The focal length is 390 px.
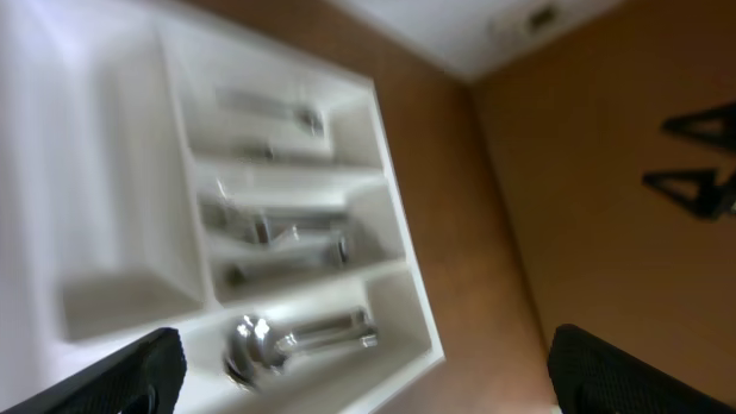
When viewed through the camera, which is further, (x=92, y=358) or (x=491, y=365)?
(x=491, y=365)

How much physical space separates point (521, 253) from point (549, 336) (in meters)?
0.186

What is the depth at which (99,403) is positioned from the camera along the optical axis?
0.218ft

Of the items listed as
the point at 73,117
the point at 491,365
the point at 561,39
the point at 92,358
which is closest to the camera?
the point at 92,358

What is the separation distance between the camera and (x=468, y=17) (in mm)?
711

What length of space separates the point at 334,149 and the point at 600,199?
602 millimetres

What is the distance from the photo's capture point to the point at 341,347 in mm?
374

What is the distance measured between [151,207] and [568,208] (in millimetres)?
791

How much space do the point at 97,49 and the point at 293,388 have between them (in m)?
0.288

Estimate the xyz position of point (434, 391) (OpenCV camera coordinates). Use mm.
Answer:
(82, 229, 473)

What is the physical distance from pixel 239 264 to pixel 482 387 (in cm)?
43.9

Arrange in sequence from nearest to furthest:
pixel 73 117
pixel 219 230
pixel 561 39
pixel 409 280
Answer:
1. pixel 73 117
2. pixel 219 230
3. pixel 409 280
4. pixel 561 39

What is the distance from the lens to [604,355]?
0.075 meters

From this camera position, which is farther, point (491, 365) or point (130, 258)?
point (491, 365)

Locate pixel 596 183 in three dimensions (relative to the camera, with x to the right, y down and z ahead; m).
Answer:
(0.462, -0.047, 0.777)

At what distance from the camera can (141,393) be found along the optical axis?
7.8cm

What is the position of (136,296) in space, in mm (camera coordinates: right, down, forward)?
(-150, 58, 248)

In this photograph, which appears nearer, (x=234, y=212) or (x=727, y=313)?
(x=234, y=212)

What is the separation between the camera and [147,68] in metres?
0.274

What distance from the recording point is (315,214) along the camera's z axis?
39.7cm

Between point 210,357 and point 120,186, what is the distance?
0.134 metres

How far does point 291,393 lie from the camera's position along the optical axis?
316mm

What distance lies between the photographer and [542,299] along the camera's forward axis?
0.845 meters
